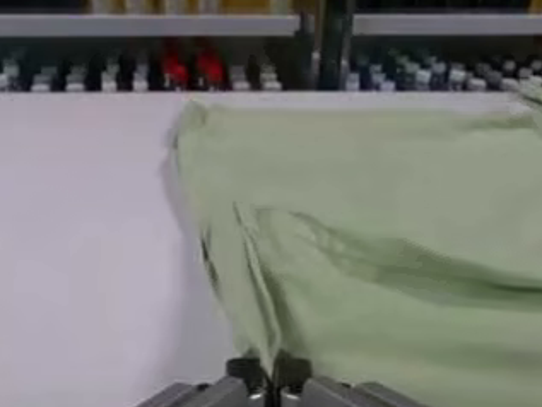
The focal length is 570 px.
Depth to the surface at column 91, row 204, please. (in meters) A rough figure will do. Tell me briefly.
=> In camera coordinates, the surface at column 91, row 204 has a depth of 0.35 m.
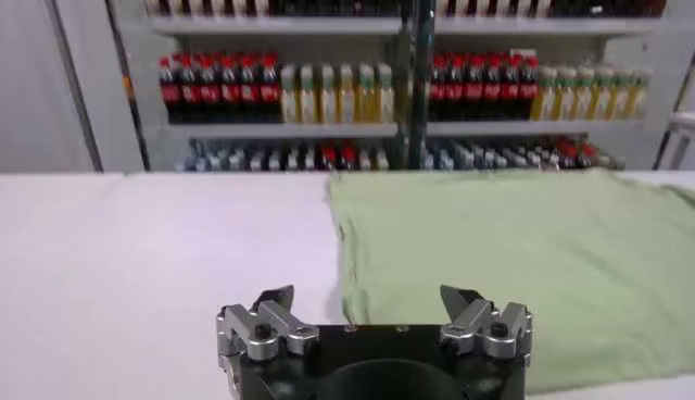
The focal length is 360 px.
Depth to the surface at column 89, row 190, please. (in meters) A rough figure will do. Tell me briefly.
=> In camera coordinates, the surface at column 89, row 190 has a depth of 0.59 m.
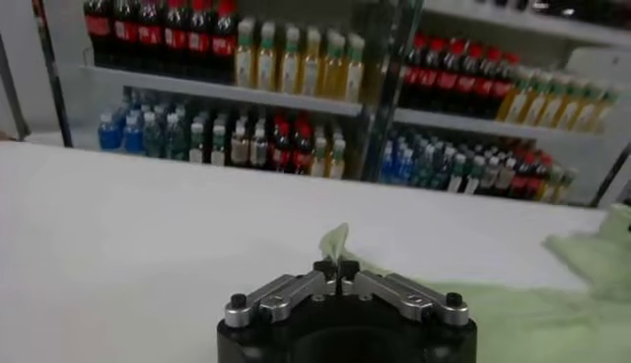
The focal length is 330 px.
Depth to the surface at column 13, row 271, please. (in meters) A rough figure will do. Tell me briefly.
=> In camera coordinates, the surface at column 13, row 271 has a depth of 0.23 m.
